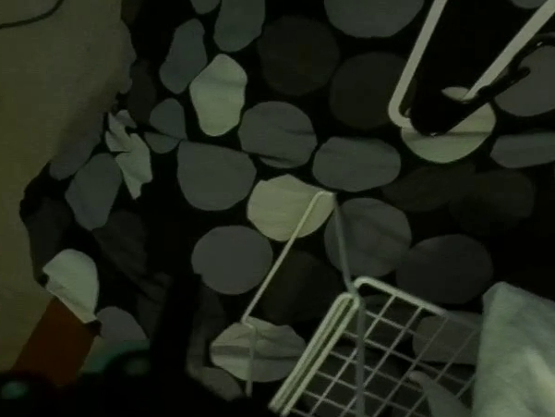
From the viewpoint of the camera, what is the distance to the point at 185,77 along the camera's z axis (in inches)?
29.01

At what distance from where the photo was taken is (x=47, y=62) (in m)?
1.467

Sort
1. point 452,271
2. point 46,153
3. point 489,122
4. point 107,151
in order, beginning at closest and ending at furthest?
point 489,122, point 452,271, point 107,151, point 46,153

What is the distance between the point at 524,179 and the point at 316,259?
0.756 feet

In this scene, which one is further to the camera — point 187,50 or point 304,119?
point 187,50

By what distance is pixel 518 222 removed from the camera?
699 mm

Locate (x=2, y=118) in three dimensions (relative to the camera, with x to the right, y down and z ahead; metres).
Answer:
(-0.634, -0.206, 1.549)

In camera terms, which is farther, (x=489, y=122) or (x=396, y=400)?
(x=396, y=400)

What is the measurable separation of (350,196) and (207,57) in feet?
0.679

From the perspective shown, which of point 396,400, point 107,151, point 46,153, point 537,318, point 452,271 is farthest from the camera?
point 46,153

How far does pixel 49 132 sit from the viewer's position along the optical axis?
1560 mm

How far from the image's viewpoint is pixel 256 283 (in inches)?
30.70

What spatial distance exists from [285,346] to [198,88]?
12.35 inches

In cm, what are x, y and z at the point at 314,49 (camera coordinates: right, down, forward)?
(3.4, -14.8, 63.8)

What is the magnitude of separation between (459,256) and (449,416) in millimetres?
283

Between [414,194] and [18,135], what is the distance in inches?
45.75

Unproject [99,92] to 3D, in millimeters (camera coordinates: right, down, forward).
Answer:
(-394, -254, 1493)

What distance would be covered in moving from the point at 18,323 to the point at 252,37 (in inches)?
59.72

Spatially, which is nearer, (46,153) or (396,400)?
(396,400)

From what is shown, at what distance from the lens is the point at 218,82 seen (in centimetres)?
69.5

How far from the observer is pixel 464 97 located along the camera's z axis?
0.636m

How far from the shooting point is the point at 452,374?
0.782 m

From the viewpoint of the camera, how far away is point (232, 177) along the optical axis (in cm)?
71.7
